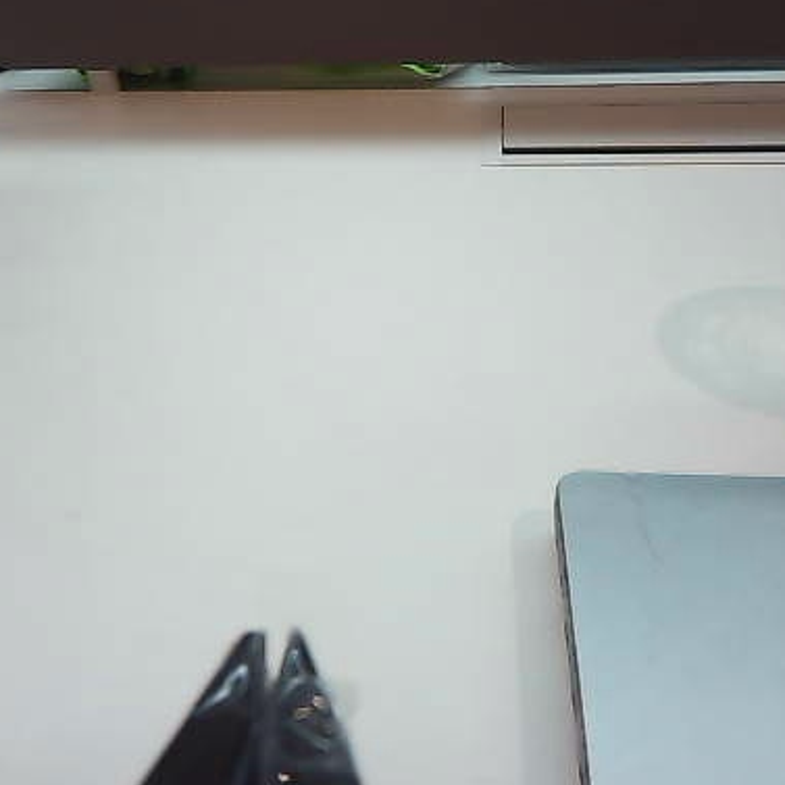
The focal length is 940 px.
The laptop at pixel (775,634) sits 24.8cm from the camera.
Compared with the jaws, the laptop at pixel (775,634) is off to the right.
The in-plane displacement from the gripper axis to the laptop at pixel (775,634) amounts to 11.5cm right and 11.9cm down.
